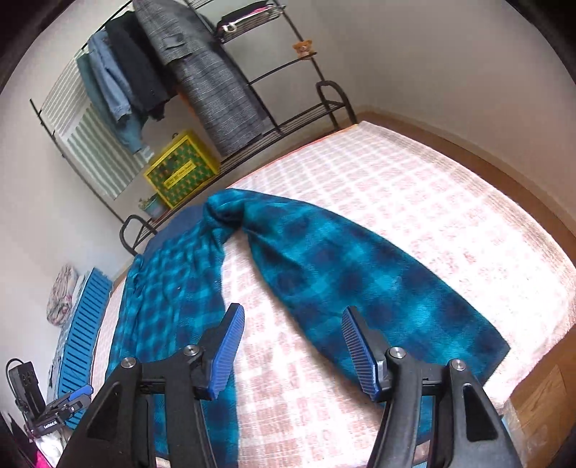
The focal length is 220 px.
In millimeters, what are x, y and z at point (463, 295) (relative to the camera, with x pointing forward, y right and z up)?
(164, 166, -44)

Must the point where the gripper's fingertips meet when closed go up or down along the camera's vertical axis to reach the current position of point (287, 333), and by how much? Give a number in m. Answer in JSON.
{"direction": "down", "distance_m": 0.053}

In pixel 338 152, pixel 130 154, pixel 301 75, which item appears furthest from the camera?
pixel 301 75

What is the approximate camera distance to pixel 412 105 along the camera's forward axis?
0.826 m

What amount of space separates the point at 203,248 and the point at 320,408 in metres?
0.327

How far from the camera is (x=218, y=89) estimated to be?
69.3 cm

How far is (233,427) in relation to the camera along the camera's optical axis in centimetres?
17.3

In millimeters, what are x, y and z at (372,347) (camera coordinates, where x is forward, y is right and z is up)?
(77, 32, -38)

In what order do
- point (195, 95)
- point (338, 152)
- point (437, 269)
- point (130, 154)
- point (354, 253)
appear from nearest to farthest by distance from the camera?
point (437, 269), point (354, 253), point (338, 152), point (195, 95), point (130, 154)

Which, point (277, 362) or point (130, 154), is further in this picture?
point (130, 154)

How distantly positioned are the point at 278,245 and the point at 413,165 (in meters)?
0.268

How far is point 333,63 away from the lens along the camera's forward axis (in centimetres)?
105.2

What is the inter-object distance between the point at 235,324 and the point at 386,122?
1.366 metres

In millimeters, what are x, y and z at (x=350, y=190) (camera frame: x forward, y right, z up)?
(352, 99, 99)

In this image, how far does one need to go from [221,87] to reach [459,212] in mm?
917

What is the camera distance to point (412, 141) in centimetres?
37.1

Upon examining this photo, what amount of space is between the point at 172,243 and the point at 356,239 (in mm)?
472

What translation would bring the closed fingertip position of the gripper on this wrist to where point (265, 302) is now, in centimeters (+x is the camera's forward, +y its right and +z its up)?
(14.2, -3.2, -2.9)

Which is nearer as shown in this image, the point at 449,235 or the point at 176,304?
the point at 449,235

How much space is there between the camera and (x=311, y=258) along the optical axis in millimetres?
261

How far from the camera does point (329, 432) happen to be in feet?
0.478

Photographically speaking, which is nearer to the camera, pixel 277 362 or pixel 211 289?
pixel 277 362

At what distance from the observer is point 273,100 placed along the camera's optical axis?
1167 mm

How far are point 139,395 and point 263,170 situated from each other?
0.573m

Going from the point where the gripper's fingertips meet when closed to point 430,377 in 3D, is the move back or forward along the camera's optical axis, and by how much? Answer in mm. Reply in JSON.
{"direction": "back", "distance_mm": 67}

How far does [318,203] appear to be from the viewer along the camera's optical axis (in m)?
0.364

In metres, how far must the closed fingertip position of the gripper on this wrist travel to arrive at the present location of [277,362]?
0.118
